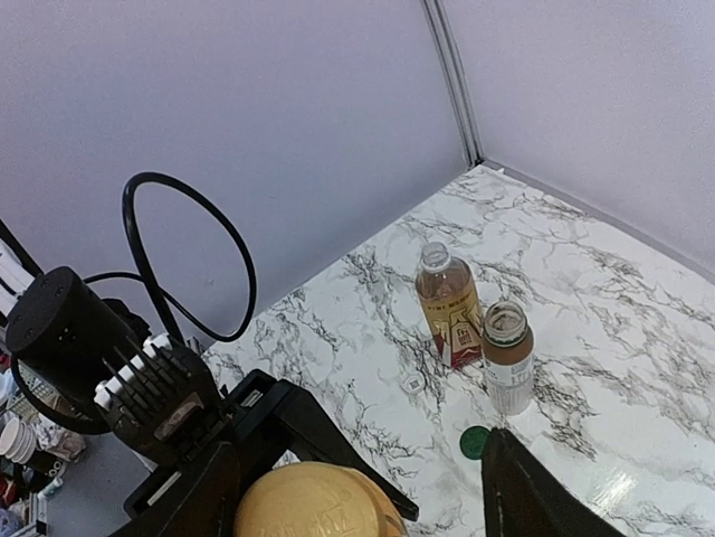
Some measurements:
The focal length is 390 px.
how wide the amber tea bottle at [445, 285] is (inches)? Leave out the unit.
Answer: 2.5
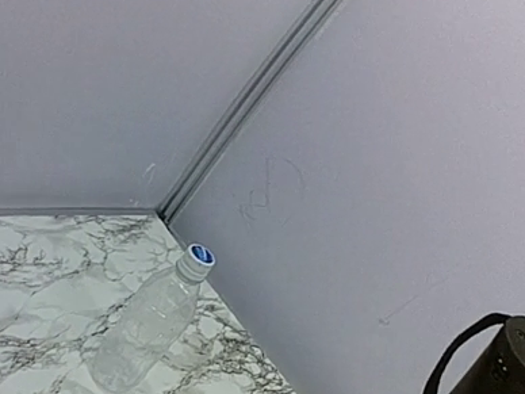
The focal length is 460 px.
how wide the tall bottle at [158, 312] is (inches)? Leave out the unit.
Answer: 2.4
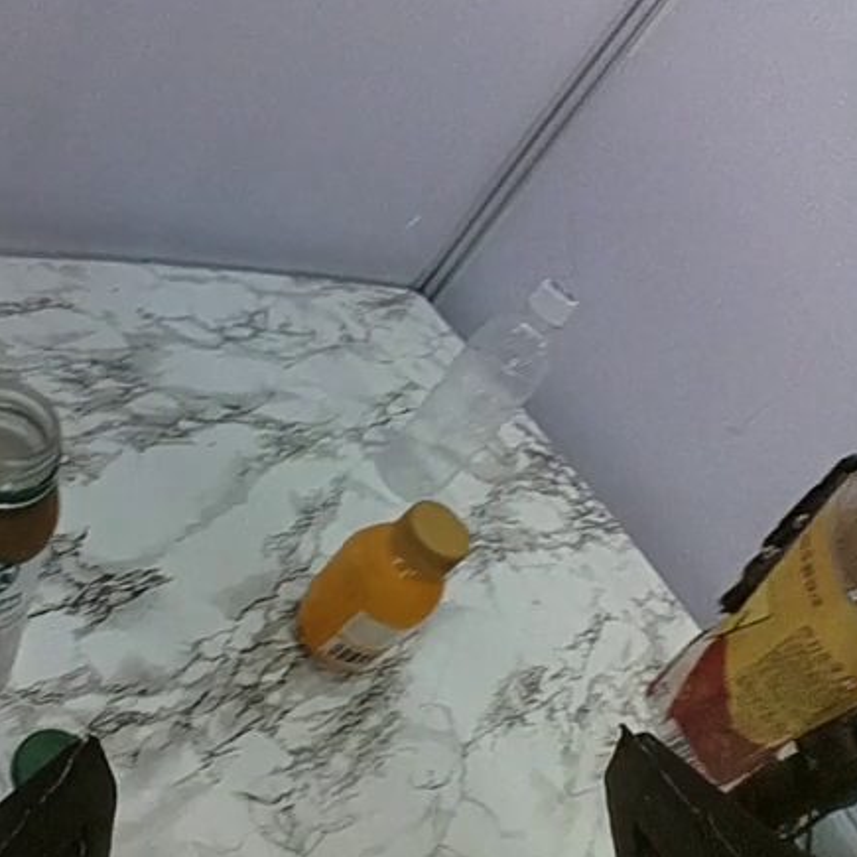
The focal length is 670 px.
how wide the bottle at [379, 586] is (inches)? Leave out the unit.
Answer: 2.4
